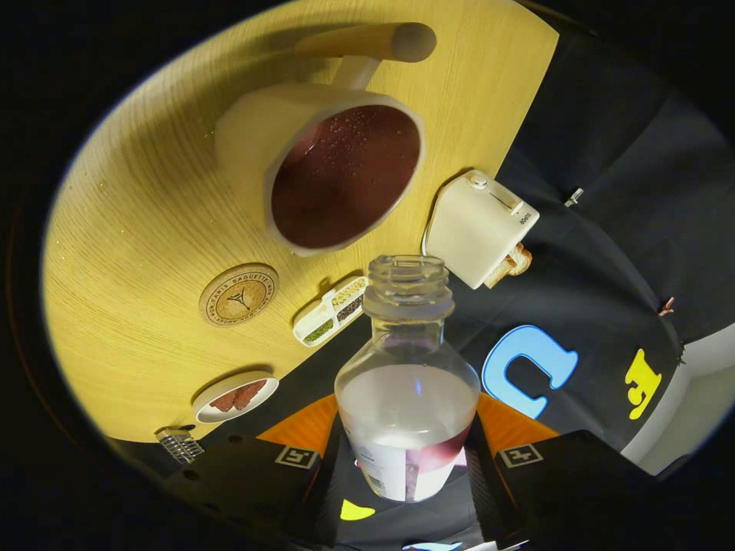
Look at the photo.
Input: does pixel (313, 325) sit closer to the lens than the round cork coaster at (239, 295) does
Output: No
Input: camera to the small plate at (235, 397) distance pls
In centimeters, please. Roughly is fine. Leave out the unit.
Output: 34
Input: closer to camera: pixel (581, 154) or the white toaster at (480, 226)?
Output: white toaster at (480, 226)
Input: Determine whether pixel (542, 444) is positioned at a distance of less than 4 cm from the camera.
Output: No
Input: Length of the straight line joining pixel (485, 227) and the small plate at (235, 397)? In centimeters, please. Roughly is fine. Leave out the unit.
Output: 52
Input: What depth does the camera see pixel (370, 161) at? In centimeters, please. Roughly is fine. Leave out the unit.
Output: 12
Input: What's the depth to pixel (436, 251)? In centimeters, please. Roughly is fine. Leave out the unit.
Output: 49
